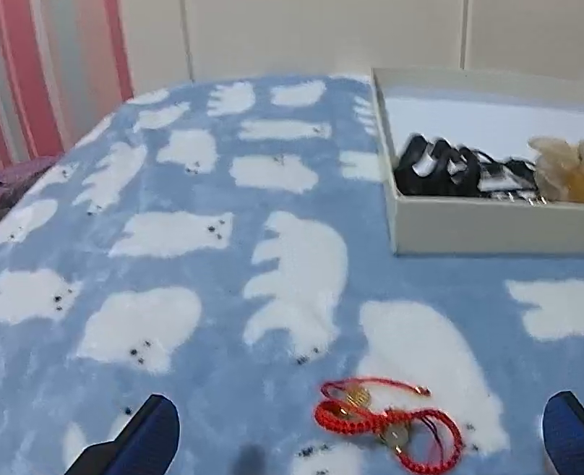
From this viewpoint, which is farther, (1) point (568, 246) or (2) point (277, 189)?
(2) point (277, 189)

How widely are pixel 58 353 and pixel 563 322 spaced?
0.771 ft

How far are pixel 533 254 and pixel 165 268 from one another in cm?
19.5

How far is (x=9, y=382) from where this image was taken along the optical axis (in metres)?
0.17

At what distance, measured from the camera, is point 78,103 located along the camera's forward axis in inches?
45.63

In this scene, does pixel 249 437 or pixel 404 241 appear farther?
pixel 404 241

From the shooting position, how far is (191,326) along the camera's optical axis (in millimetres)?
193

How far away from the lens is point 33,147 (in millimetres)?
1247

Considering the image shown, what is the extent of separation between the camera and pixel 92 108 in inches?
46.02

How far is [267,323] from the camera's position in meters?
0.19

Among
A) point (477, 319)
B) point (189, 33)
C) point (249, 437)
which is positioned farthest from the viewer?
point (189, 33)

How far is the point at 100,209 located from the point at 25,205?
0.08 m

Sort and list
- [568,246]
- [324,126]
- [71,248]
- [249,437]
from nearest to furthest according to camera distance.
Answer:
[249,437] → [568,246] → [71,248] → [324,126]

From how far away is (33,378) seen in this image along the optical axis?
172 millimetres

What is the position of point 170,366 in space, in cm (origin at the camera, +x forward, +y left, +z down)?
(17.5, 5.1, 5.2)

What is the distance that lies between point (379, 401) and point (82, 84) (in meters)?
1.26

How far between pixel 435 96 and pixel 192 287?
0.30m

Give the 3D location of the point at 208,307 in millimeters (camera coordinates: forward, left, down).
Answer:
(202, 39, 32)

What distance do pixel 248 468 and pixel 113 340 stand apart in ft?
0.30

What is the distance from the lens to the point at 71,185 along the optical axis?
320 mm

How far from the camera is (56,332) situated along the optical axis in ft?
0.64

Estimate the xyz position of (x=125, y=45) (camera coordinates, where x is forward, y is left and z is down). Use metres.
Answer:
(0.489, 0.211, -0.237)

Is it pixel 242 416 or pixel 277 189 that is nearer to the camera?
pixel 242 416
